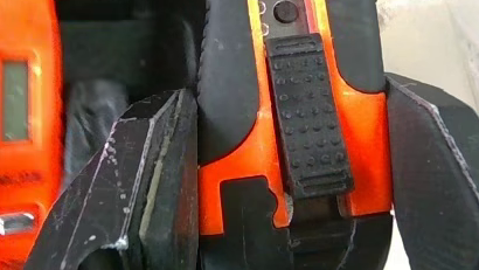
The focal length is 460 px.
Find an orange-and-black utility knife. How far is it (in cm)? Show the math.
Pixel: (297, 174)
Edge pixels: (200, 72), (383, 68)
Span in pixels = √((383 − 200)² + (72 − 68)²) = 183 px
Actual span ≈ 3.9 cm
Distance from the camera = focal length × actual span ÷ span in pixels = 460 × 3.9 ÷ 183 = 9.8 cm
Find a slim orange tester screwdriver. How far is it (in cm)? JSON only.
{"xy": [13, 59], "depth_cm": 9.0}
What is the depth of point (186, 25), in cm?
11.8
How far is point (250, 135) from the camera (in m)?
0.093
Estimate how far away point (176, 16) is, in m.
0.117
